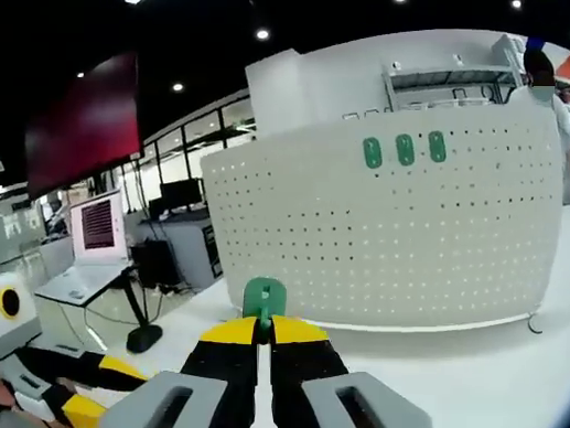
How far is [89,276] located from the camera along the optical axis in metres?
0.521

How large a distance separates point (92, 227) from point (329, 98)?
2.701 metres

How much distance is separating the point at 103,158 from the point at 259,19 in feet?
8.742

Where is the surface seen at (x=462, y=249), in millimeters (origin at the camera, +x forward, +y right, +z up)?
(286, 281, -57)

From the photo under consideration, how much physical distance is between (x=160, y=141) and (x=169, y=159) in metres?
0.538

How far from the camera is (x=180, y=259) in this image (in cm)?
230.9

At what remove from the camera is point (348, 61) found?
2.308m

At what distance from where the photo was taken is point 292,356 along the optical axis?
0.233ft

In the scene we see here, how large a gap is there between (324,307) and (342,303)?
38 millimetres

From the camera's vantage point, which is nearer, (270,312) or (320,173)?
(270,312)

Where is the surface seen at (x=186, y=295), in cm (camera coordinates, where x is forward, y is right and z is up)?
(215.1, -99.6, -84.7)

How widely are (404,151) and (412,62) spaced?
2719mm

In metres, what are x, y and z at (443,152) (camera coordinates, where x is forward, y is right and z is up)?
(0.271, 0.231, 0.085)

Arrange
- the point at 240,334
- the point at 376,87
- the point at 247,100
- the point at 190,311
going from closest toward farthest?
the point at 240,334, the point at 190,311, the point at 376,87, the point at 247,100

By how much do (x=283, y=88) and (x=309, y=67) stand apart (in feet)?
1.533

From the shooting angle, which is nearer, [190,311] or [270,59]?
[190,311]

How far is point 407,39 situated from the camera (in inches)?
75.20

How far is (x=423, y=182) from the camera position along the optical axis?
0.971 feet

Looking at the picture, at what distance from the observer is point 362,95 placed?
236.9 cm

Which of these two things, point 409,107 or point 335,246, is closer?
point 335,246

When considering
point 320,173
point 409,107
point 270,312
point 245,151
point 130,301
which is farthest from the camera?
point 409,107

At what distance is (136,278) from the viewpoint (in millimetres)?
2674

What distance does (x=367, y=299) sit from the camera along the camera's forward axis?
378 mm
